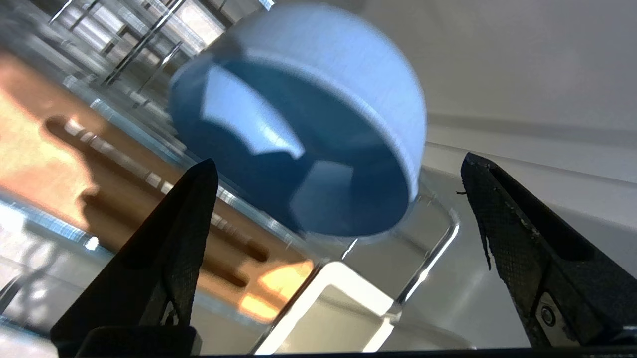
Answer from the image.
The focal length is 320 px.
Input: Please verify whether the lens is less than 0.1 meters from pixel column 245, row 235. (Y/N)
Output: N
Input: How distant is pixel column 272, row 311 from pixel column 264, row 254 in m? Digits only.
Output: 0.036
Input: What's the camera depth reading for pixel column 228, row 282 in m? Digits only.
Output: 0.171
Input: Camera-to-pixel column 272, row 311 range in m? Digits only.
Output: 0.182
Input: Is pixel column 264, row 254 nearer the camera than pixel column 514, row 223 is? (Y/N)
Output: N
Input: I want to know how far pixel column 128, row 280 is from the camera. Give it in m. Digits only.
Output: 0.066
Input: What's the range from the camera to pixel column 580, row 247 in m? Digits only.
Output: 0.074
